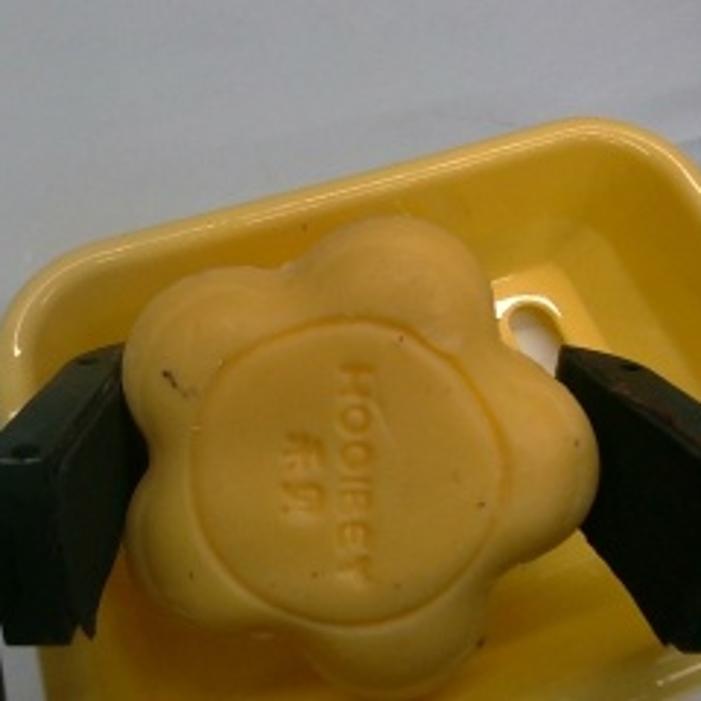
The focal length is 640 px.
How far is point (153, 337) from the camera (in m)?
0.075
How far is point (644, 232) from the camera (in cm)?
12.2
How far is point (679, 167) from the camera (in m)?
0.115
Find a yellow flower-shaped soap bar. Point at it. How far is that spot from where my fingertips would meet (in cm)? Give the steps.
Where the fingertips would meet: at (340, 393), depth ~ 11.4 cm
Yellow flower-shaped soap bar: at (375, 448), depth ~ 7.0 cm
Ahead = object depth - fingertip depth = 7.0 - 11.4 = -4.4 cm
Right of the fingertips ~ 0.0 cm
Down from the fingertips ~ 0.3 cm
Distance = sqrt(ahead**2 + right**2 + down**2) = sqrt((-4.4)**2 + 0.0**2 + 0.3**2) = 4.4 cm
